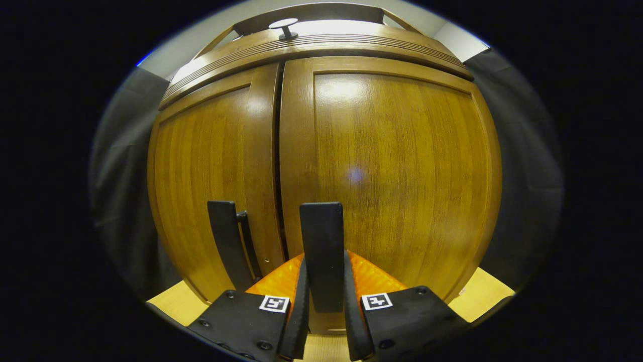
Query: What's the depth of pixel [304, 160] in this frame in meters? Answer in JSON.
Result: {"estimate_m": 0.140}
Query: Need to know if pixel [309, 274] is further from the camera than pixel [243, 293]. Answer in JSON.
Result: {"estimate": true}
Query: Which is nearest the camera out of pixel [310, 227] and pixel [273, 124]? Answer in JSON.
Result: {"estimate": "pixel [310, 227]"}
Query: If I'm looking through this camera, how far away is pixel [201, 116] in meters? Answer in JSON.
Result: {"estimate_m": 0.146}
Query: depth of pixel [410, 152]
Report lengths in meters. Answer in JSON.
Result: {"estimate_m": 0.142}
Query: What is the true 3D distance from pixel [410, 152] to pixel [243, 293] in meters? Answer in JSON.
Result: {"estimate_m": 0.190}
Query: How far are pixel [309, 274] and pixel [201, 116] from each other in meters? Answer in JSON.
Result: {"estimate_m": 0.237}
